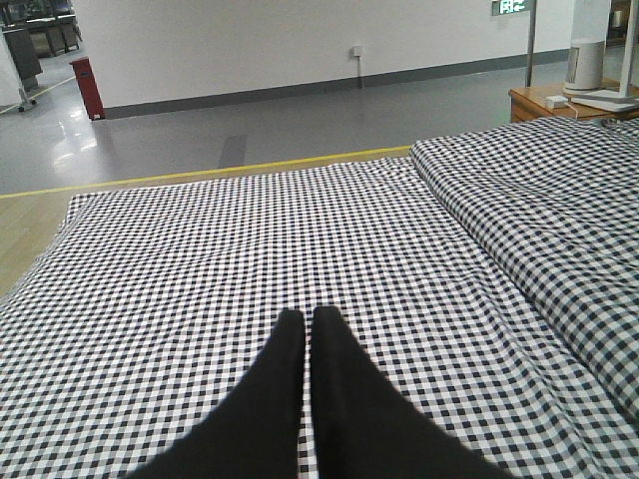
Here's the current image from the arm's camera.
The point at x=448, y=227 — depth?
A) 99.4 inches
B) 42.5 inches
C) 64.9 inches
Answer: B
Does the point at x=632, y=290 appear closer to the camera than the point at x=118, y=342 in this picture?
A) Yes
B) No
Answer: A
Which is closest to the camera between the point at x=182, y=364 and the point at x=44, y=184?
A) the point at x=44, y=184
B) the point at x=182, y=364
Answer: B
